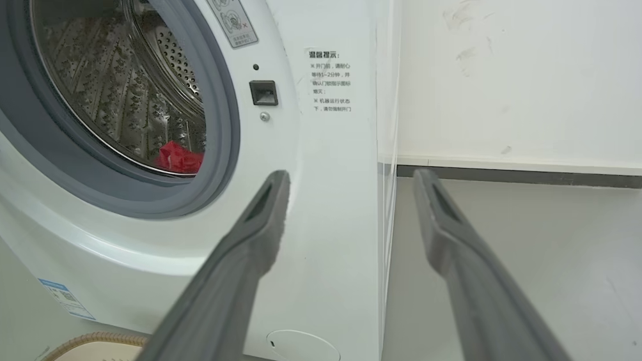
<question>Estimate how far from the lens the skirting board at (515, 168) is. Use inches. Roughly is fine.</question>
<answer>33 in.</answer>
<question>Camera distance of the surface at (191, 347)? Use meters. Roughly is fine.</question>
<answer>0.06 m.</answer>
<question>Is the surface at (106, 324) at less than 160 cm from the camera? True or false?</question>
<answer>True.</answer>
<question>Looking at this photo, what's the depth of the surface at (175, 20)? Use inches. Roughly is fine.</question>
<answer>10 in.</answer>
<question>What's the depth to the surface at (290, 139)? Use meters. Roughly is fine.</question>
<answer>0.30 m.</answer>
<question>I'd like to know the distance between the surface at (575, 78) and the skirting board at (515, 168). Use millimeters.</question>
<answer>271 mm.</answer>
